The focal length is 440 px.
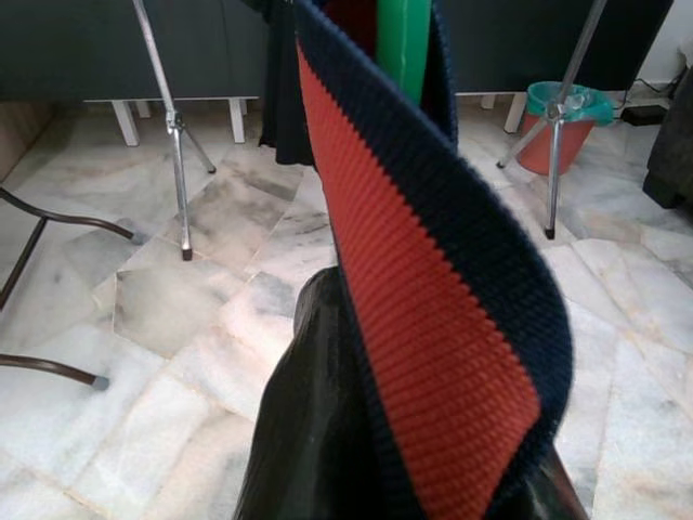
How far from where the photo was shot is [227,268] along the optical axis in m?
1.126

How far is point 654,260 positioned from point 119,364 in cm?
141.8

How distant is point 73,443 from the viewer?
0.795 meters

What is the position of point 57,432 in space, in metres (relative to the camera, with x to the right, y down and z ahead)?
(-0.546, 0.320, 0.807)

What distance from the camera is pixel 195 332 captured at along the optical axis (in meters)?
0.976

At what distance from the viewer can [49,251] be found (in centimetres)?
113.3

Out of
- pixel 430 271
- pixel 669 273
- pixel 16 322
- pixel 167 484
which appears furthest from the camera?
pixel 669 273

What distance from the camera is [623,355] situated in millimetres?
1006

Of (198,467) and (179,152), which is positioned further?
(179,152)

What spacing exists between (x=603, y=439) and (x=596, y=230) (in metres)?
0.695

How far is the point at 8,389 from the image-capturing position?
861 millimetres

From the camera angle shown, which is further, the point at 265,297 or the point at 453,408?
the point at 265,297

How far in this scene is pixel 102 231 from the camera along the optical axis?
1204mm

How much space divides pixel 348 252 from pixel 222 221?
4.118 feet

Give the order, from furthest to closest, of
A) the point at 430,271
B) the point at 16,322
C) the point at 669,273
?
the point at 669,273 → the point at 16,322 → the point at 430,271

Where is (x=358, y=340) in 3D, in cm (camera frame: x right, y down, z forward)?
(0.1, 1.2, 6.6)

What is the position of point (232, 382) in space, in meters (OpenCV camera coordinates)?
(-0.244, 0.251, 0.895)

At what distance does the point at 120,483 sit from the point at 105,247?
0.635m

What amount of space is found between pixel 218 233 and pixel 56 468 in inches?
25.73

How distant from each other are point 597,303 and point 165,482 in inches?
41.70

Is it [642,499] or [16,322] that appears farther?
[16,322]

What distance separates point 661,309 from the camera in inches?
43.91

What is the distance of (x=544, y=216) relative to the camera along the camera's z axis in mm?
1366
